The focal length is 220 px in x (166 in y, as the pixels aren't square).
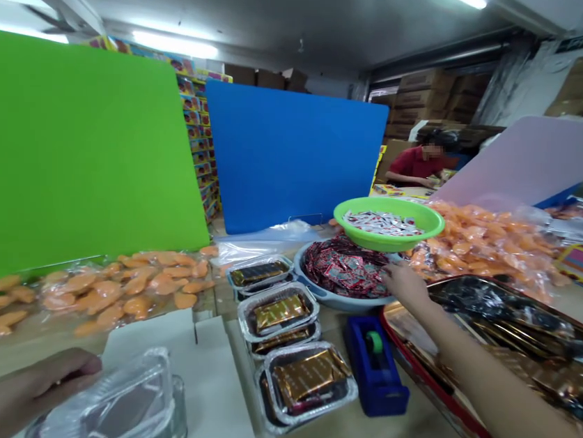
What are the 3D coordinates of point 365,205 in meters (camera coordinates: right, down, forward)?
(0.266, -0.065, 0.758)

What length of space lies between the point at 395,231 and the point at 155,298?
639 mm

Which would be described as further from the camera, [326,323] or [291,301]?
[326,323]

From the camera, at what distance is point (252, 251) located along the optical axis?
2.292 ft

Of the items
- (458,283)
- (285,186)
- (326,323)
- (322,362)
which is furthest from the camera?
(285,186)

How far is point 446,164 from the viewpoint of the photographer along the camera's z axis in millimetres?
2061

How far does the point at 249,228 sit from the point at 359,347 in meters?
0.588

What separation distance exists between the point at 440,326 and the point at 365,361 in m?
0.148

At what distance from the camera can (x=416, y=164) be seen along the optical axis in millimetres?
1814

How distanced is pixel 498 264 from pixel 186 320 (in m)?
0.863

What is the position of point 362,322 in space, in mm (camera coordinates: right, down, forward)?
(135, 256, 406)

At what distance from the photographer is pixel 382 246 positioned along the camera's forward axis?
59.5 centimetres

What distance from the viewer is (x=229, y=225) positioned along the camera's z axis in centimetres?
80.9

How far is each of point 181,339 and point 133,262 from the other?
0.318 meters

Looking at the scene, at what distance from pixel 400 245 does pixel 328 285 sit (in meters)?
0.250

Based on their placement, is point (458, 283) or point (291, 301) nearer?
point (291, 301)

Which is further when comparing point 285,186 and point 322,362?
point 285,186

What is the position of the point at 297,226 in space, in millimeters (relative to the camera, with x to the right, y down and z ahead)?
(29, 38, 887)

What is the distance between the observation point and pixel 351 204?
29.67 inches

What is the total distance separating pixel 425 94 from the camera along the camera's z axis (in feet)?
9.002

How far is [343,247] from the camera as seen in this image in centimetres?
63.3

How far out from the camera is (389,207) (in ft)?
2.451

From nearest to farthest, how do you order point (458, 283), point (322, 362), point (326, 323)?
point (322, 362)
point (326, 323)
point (458, 283)
